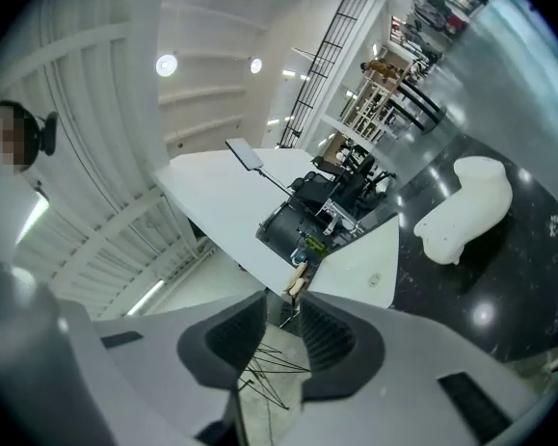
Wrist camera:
1. Need to know the nearer one: the spot at (x=381, y=186) or the spot at (x=211, y=217).
The spot at (x=211, y=217) is closer.
2. Which sits closer to the camera, the spot at (x=164, y=197) or the spot at (x=227, y=247), in this frame?
The spot at (x=227, y=247) is closer.
3. What distance separates the spot at (x=342, y=287) from the camera?
The camera is 40 centimeters from the spot at (x=342, y=287).
4. Camera-to-spot at (x=186, y=209) range?
Estimated at 136 centimeters.
5. Looking at this photo, what's the depth of the spot at (x=174, y=141)?
The depth is 434 centimeters.
6. The spot at (x=211, y=217) from the spot at (x=227, y=247), distance?
approx 34 centimeters
